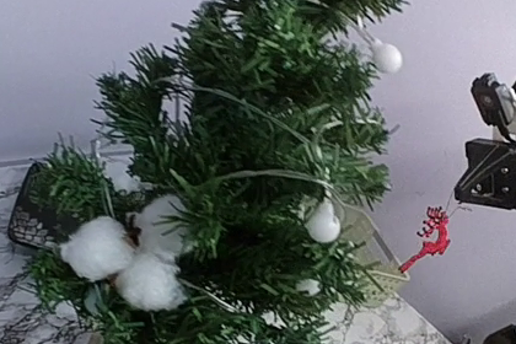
Left/right direction to push the white cotton ball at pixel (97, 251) to the red reindeer: right.
Camera depth of the white cotton ball relative to the red reindeer: closer.
